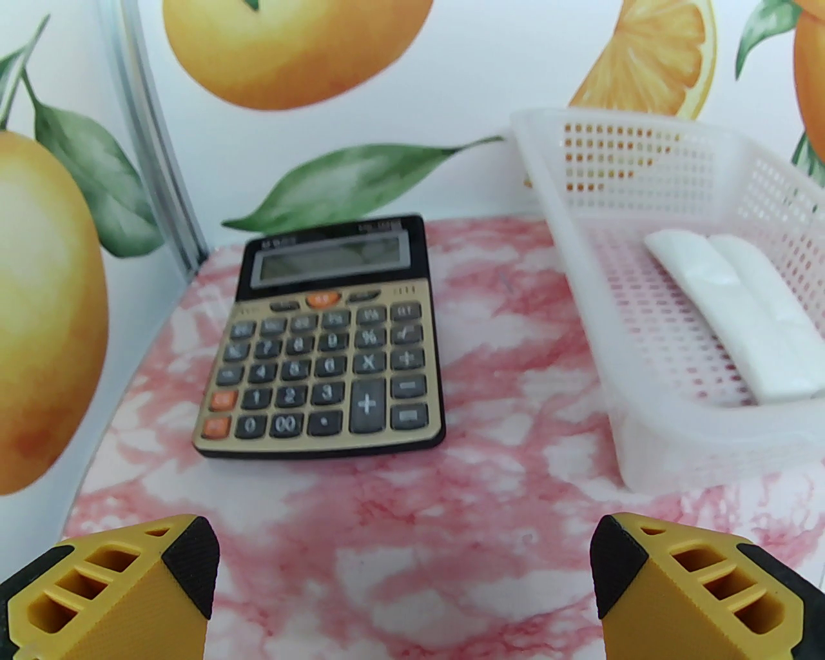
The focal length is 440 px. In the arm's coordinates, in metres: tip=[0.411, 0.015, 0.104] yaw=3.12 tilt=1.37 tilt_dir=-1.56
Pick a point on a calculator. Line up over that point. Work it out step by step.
Calculator: at (326, 342)
Where the gripper would land: (420, 619)
Offset right in the image ≈ -0.043 m
Offset up in the image ≈ 0.156 m
Image right, in the arm's axes = (cos(yaw), sin(yaw)) = (cos(3.12), sin(3.12)) = (-1.000, 0.022)
Image up, in the arm's axes = (-sin(yaw), cos(yaw)) = (-0.022, -1.000)
Move = offset right × image right + offset up × image up = -0.043 × (-1.000, 0.022) + 0.156 × (-0.022, -1.000) = (0.040, -0.157) m
Goal = tip + move = (0.411, 0.015) + (0.040, -0.157) = (0.451, -0.142) m
Distance to move = √(0.040² + (-0.157)²) = 0.162 m
Lined up before moving (within 0.02 m)? 0.162 ≥ 0.02, so no
